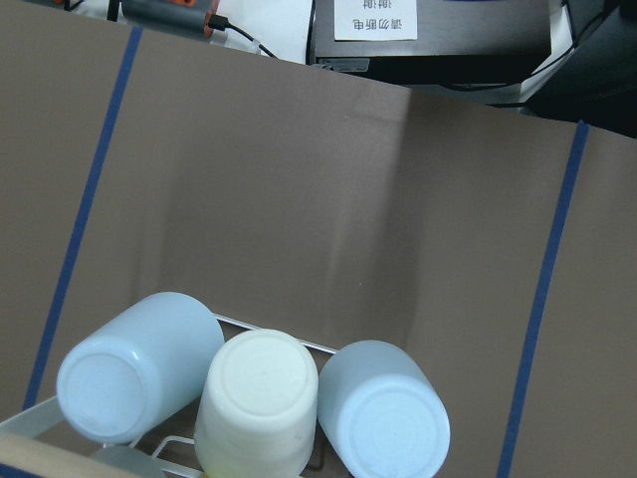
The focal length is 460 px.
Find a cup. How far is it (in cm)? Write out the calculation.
Pixel: (140, 367)
Edge pixels: (66, 419), (215, 316)
Span in pixels = sqrt((215 - 66)**2 + (419 - 316)**2) = 181 px
True span ~ 9.8 cm
Depth = focal length * true span / span in pixels = 460 * 9.8 / 181 = 24.9 cm
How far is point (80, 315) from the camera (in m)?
0.39
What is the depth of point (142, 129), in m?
0.41
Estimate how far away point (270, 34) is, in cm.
51.6
